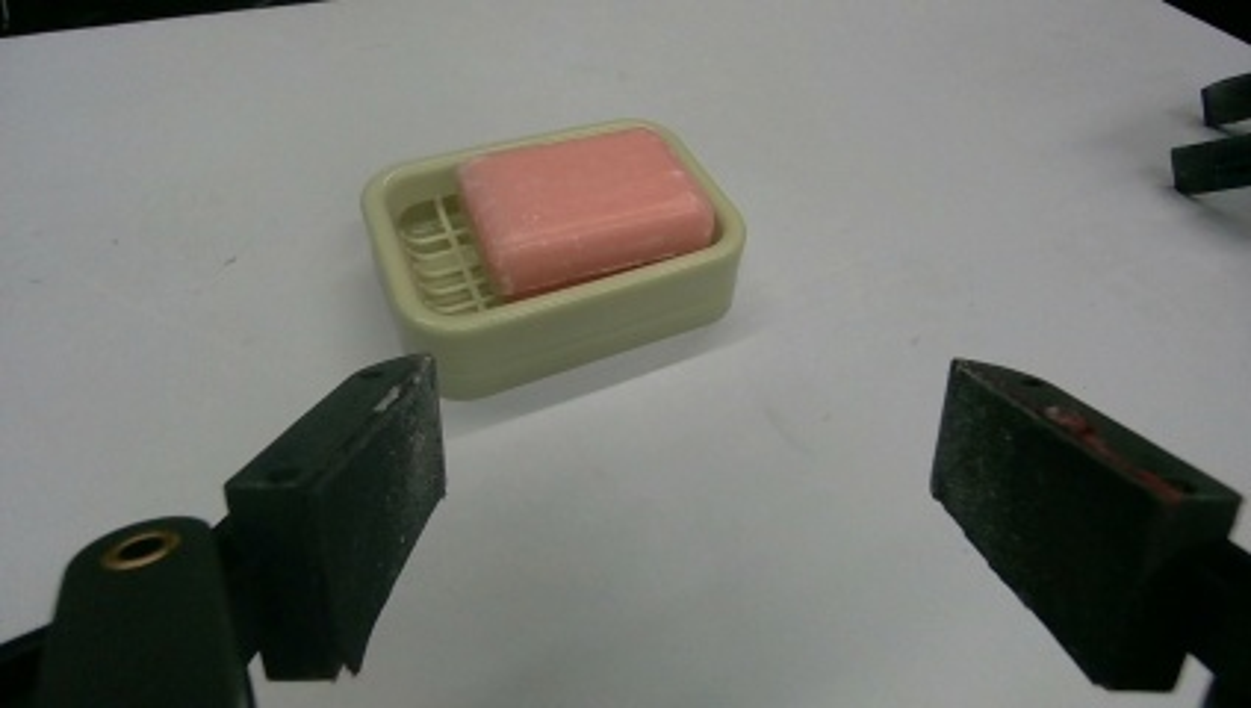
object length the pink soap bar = 7.3 cm
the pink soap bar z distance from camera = 20.6 cm
